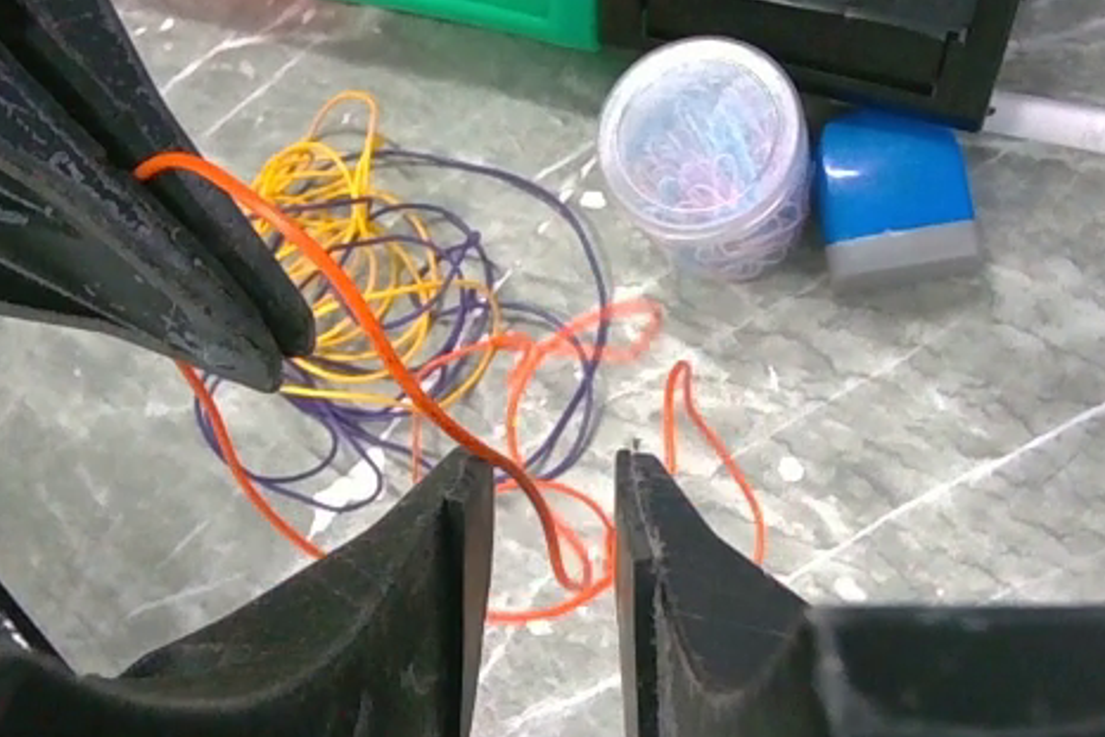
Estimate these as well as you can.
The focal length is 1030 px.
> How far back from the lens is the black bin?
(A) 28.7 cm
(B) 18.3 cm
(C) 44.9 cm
A
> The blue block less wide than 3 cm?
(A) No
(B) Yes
A
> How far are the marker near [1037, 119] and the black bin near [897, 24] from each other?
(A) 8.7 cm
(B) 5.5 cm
B
